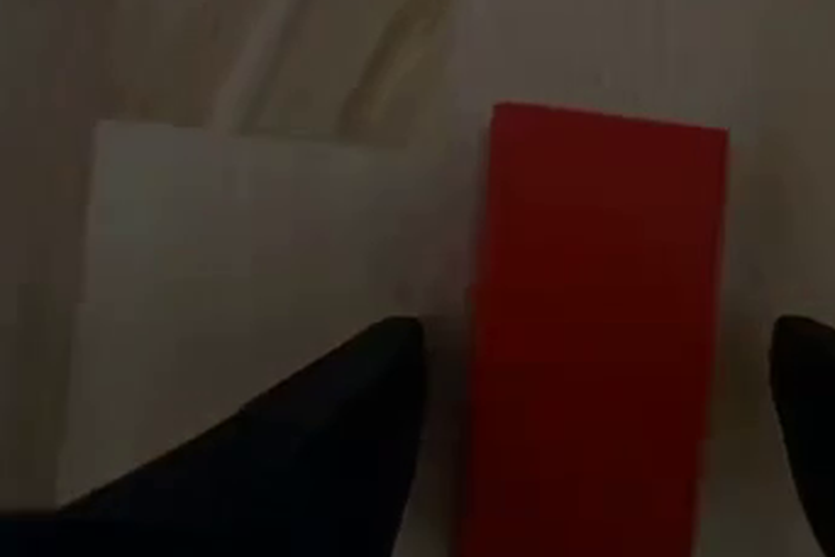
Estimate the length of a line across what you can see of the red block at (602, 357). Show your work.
Actual size ≈ 2.6 cm
Opposite edges: (475, 348), (711, 366)
Size in the image = √((711 - 475)² + (366 - 348)²) = 237 px
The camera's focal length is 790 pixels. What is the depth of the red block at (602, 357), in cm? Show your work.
Distance from the camera = focal length × actual size / size in the image = 790 × 2.6 / 237 = 8.7 cm
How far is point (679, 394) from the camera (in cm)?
8.7
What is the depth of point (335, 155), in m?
0.100
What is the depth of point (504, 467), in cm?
8.5
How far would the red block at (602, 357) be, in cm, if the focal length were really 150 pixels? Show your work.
Distance from the camera = focal length × actual size / size in the image = 150 × 2.6 / 237 = 1.6 cm
